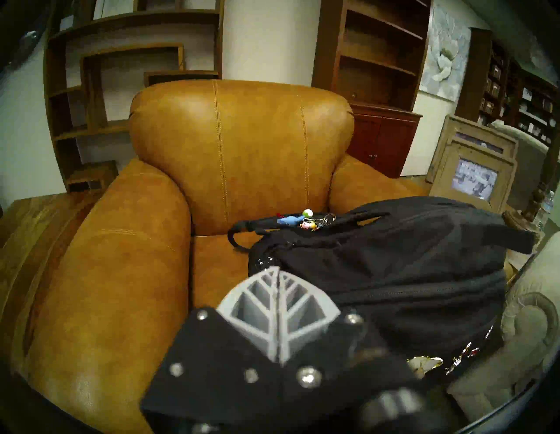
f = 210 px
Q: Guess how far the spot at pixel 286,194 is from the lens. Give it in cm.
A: 72.4 cm
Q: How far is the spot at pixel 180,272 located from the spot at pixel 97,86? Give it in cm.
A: 151.6 cm
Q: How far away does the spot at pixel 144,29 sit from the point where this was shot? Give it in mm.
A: 1079 mm
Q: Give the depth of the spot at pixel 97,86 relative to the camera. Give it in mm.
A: 1099 mm
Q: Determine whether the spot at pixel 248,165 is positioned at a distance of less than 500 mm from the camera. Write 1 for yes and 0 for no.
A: 0
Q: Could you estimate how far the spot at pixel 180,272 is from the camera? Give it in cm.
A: 42.4 cm
